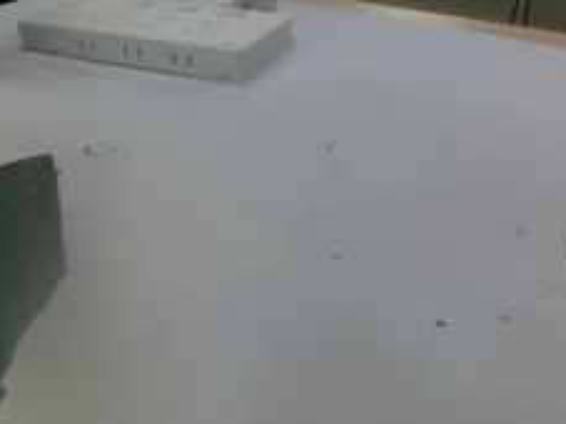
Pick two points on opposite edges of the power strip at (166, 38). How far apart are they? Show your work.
Real size ~ 22.0 cm
Opposite edges: (18, 26), (286, 48)
Apparent size = sqrt((286 - 18)**2 + (48 - 26)**2) = 269 px
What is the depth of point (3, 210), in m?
0.073
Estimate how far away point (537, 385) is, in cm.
16.1
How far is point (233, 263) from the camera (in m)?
0.213
